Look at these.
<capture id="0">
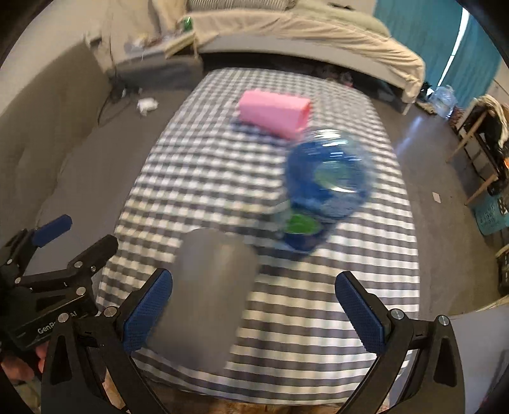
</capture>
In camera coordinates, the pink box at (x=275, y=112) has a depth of 233 millimeters.
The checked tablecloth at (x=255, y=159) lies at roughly 252 millimeters from the camera.
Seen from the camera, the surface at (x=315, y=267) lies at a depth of 192 millimeters.
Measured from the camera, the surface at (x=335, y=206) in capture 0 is 116 millimeters away.
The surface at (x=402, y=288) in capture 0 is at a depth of 174 millimeters.
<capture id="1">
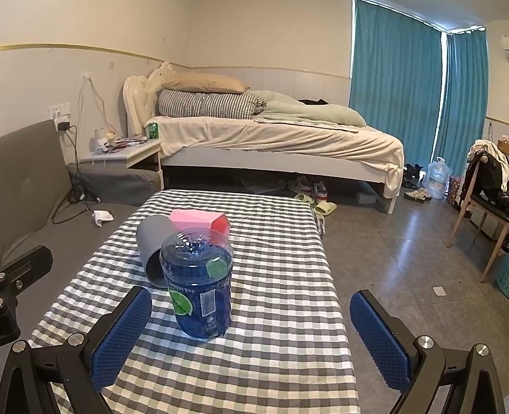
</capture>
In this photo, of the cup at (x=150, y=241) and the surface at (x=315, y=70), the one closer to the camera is the cup at (x=150, y=241).
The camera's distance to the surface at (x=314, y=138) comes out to 1570 millimeters.
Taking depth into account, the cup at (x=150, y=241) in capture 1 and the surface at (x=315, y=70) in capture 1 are 3122 millimeters apart.
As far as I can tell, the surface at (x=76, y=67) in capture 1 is 930 millimeters from the camera.
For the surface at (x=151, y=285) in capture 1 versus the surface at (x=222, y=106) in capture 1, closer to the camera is the surface at (x=151, y=285) in capture 1.
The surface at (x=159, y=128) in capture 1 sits 1610 millimeters from the camera.
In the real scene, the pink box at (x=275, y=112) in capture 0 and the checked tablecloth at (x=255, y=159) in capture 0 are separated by 71 millimeters, point to point.
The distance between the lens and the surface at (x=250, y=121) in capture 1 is 1636 millimeters.
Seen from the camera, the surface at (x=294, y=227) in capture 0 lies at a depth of 160 millimeters.
